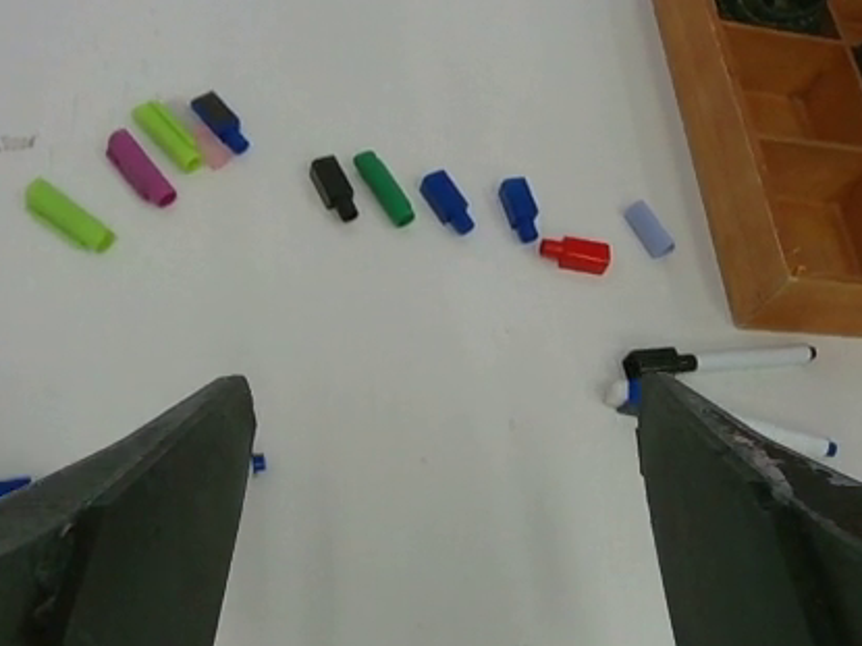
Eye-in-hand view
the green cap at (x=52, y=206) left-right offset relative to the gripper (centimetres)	left 16.7
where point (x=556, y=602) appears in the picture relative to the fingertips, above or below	below
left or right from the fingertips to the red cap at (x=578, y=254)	right
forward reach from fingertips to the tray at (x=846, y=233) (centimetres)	23.2
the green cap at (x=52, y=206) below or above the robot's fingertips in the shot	above
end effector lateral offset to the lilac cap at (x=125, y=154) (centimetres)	left 14.5
